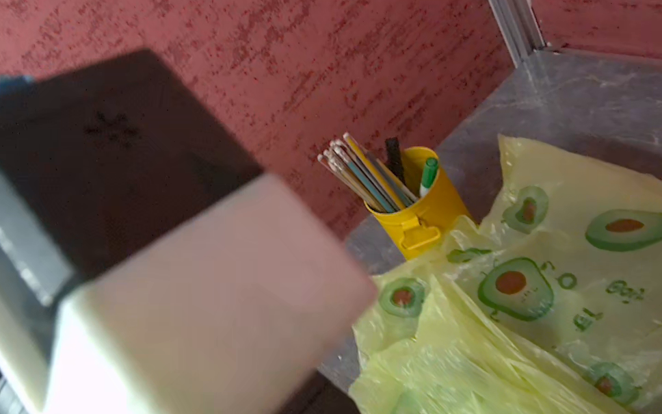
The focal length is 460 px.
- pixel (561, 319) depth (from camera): 44 centimeters.
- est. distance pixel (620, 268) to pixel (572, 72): 33 centimeters.
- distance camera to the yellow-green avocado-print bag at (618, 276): 43 centimeters.
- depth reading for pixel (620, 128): 56 centimeters.
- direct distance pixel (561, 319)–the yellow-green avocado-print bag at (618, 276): 6 centimeters.
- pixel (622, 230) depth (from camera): 42 centimeters.
